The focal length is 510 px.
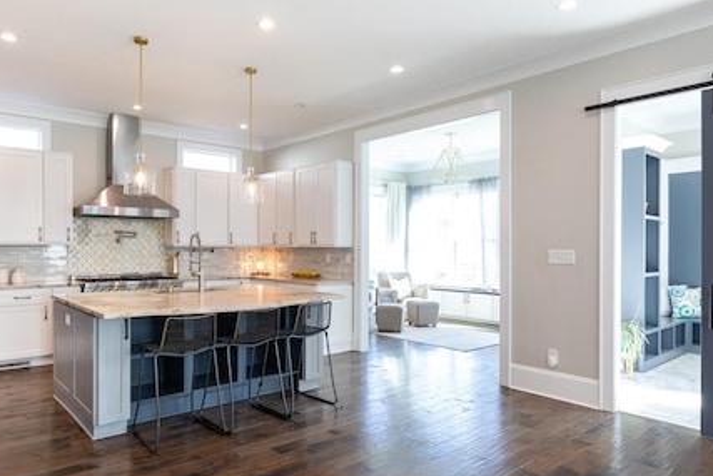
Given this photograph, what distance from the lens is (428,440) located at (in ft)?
11.3

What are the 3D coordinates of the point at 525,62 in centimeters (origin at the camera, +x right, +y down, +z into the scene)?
(142, -151, 469)

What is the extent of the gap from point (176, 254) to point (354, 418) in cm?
392

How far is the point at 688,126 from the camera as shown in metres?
6.82

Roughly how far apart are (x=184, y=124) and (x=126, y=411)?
14.3 feet

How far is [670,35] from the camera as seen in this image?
13.2ft

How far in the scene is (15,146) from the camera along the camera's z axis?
5.36 metres

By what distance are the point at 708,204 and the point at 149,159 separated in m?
5.86

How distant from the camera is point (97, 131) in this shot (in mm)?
6008

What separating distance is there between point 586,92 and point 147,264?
5266mm

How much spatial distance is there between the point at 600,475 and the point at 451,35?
3.16 metres

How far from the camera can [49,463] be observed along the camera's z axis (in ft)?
9.05

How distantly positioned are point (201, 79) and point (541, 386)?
13.7 feet

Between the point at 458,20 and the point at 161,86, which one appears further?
the point at 161,86

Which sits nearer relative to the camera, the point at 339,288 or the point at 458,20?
the point at 458,20

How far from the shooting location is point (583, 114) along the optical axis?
14.4ft

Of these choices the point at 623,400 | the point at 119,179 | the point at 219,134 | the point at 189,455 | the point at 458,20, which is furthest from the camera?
the point at 219,134

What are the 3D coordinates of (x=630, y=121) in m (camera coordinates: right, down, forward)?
(3.10, -1.33, 6.38)

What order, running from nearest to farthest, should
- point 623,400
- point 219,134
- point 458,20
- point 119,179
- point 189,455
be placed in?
point 189,455 < point 458,20 < point 623,400 < point 119,179 < point 219,134

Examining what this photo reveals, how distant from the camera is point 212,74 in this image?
4.68 m

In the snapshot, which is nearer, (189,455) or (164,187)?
(189,455)

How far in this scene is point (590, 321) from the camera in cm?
433

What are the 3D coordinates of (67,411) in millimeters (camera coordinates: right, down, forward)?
(-2229, 1337, 3607)
